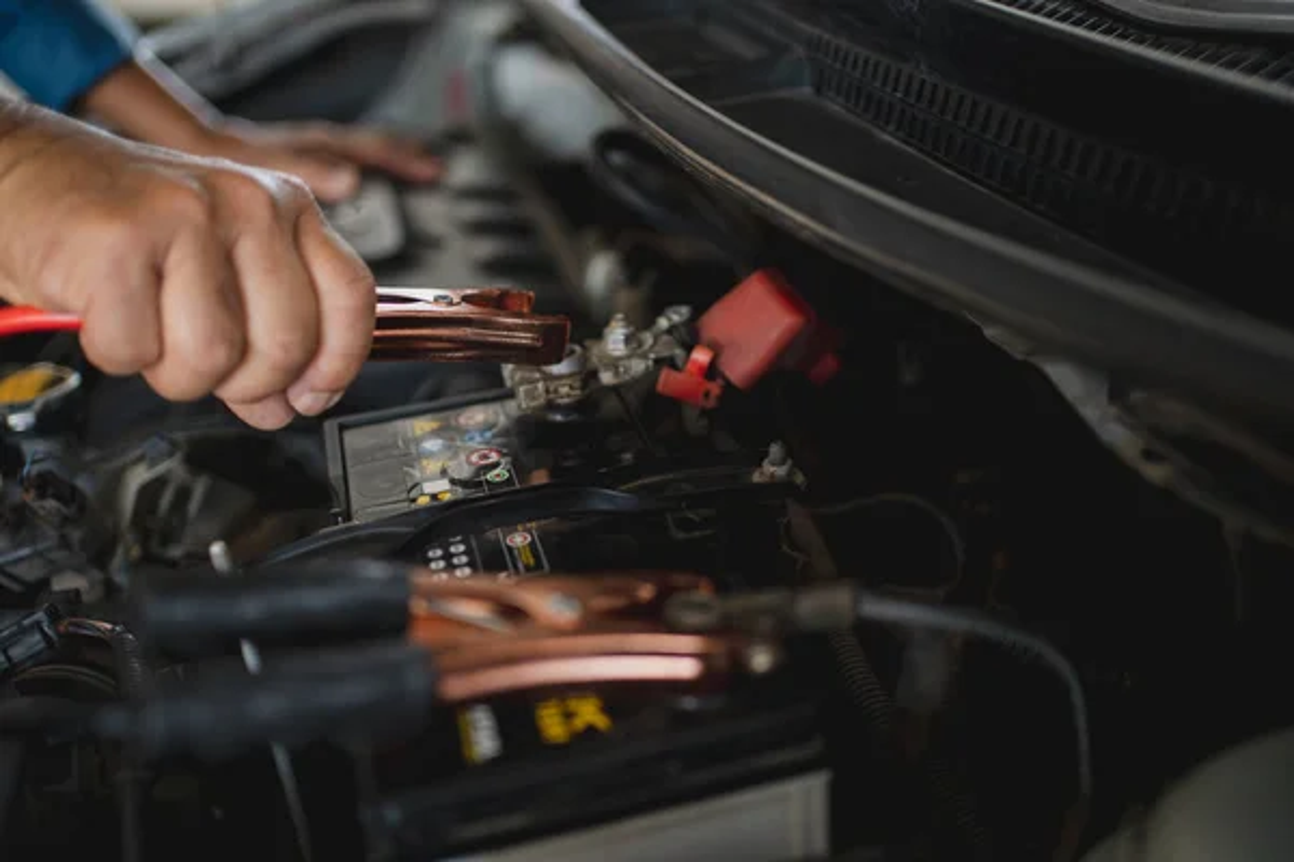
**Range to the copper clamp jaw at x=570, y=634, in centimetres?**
40.4 cm

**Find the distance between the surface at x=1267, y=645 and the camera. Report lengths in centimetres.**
49.6 cm

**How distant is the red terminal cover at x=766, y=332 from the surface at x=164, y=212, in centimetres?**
19.4 cm

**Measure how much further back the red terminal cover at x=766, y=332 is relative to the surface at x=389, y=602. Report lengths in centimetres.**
14.4 cm

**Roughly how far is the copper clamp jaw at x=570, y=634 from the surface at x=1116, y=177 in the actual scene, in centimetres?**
19.8 cm

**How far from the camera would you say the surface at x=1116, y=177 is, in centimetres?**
46.1 cm

